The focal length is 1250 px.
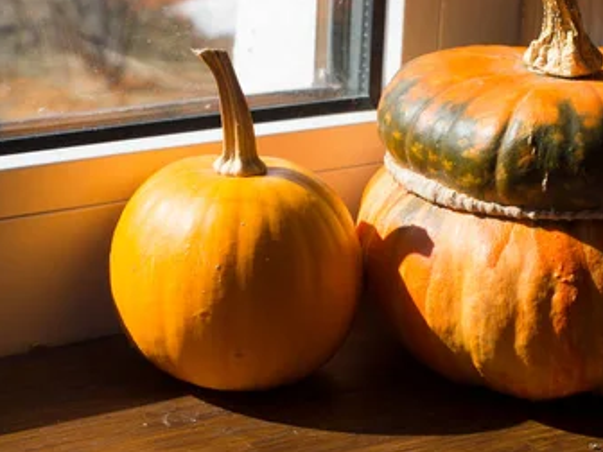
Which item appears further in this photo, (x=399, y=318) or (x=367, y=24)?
(x=367, y=24)

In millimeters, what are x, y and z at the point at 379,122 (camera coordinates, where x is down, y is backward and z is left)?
(-85, -1025, -64)

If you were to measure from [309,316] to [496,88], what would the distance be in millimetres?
223

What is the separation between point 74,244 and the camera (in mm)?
1067

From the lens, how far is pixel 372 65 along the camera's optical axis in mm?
1194

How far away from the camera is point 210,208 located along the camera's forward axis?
933 mm

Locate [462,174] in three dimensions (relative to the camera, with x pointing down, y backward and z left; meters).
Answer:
(-0.04, -0.93, -0.12)

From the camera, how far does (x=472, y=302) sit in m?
0.93

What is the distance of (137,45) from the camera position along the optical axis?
1097mm

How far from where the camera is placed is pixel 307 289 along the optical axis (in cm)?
95

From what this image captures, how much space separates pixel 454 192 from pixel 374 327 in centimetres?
25

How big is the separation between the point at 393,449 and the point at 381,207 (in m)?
0.21

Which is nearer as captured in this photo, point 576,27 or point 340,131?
point 576,27

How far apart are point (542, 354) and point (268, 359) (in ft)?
0.68

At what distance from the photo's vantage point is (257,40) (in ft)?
3.85

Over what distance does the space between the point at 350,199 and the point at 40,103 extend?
308 millimetres

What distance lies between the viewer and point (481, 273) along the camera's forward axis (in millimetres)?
922

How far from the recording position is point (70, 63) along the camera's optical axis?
42.1 inches

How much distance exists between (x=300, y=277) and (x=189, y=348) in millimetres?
100

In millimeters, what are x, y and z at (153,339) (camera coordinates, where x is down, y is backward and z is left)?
(88, -962, 114)

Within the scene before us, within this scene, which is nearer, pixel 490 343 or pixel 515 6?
pixel 490 343
